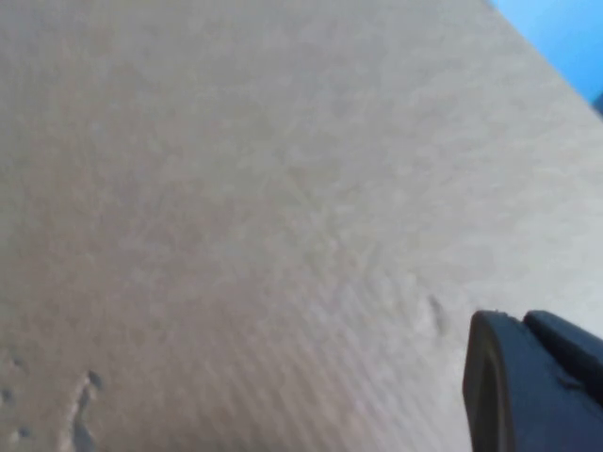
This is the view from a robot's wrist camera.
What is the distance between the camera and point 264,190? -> about 21.2 cm
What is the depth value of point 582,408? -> about 8.1 cm
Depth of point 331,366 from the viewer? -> about 17.9 cm
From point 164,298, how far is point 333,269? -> about 5.9 cm
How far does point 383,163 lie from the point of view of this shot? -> about 23.9 cm
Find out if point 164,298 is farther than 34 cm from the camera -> nope
